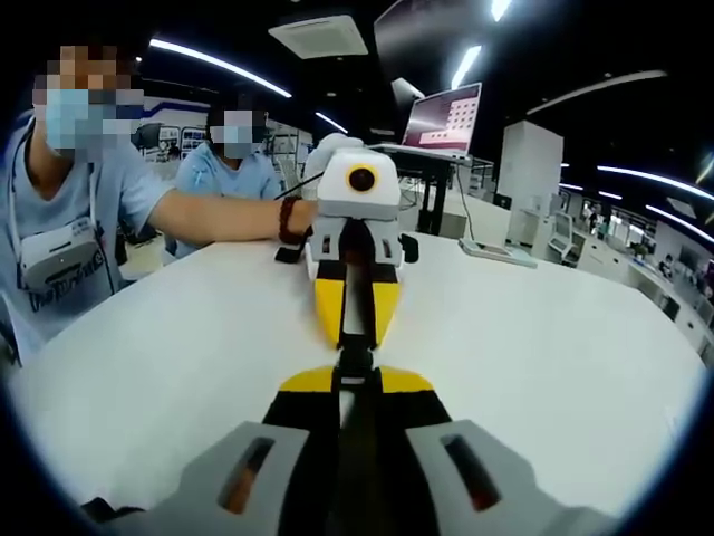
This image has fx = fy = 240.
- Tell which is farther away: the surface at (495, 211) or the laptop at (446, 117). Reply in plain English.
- That's the surface at (495, 211).
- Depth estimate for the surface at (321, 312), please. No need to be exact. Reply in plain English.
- Close to 16 centimeters.
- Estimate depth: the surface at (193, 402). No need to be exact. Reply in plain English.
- I'd say 9 centimeters.
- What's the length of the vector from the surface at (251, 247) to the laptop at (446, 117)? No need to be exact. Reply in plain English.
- Close to 64 centimeters.
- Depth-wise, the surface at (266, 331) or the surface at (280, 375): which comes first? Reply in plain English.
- I'd say the surface at (280, 375).
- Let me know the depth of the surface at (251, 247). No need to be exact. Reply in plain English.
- It's roughly 31 centimeters from the lens.
